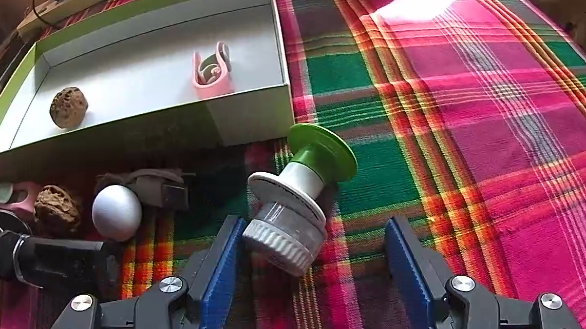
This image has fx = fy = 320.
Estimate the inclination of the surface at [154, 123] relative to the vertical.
1°.
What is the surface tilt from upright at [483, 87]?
90°.
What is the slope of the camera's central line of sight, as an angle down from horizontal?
55°.
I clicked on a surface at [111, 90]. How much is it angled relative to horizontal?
2°.
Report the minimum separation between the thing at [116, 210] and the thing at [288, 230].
0.055 m.
